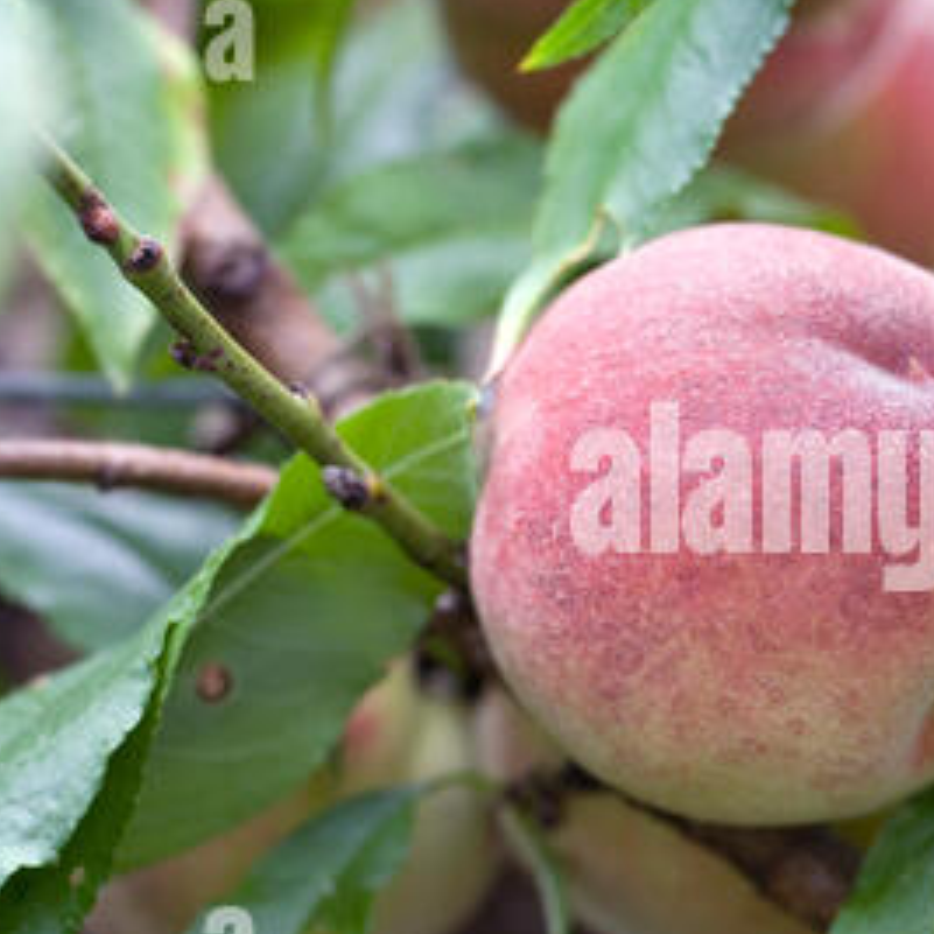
[INFO] the twig seen at 253,376 observed depth: 12.0 inches
[INFO] viewer distance to the green leaf seen at 302,627: 13.7 inches
[INFO] the spot at pixel 292,893 compared to the peach seen at 739,561, nearer: the peach seen at 739,561
[INFO] viewer distance to the spot at pixel 855,299: 12.7 inches
[INFO] true distance the green leaf seen at 302,627 to the peach seen at 739,561: 2.8 inches
[INFO] measured distance the spot at pixel 526,519 to the spot at pixel 921,585: 1.7 inches
[INFO] distance from camera to the spot at pixel 921,585: 12.1 inches
